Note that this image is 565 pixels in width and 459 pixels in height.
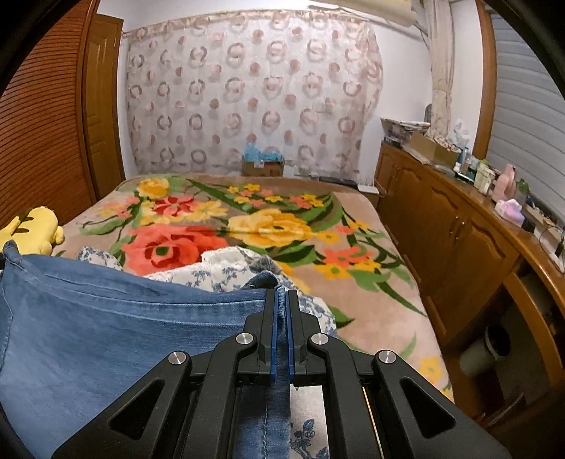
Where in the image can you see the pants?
(124,318)

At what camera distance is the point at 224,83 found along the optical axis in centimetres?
139.5

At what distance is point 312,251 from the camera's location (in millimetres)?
608

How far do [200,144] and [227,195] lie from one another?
3.579 feet

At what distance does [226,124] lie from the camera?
158.8cm

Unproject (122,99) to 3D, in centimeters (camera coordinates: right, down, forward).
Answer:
(-140.1, -122.5, 127.7)

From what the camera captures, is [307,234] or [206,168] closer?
[307,234]

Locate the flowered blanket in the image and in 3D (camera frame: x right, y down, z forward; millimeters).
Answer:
(268, 226), at (-41, -39, 692)

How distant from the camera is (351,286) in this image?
511mm

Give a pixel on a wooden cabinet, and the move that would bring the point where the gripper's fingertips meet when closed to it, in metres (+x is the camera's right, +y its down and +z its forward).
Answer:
[459,240], offset (0.795, -0.030, 0.636)

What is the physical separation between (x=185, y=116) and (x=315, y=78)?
1.093 metres

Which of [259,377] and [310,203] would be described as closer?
[259,377]

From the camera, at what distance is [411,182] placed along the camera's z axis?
1192mm

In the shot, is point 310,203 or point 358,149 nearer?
point 310,203

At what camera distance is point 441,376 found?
0.303m

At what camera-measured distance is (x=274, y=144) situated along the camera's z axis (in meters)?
1.702

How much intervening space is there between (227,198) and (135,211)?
14.54 inches

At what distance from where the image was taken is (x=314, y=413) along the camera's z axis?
0.206 m

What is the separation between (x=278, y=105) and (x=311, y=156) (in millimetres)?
508

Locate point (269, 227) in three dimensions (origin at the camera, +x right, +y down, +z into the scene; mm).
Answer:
(-39, -34, 684)
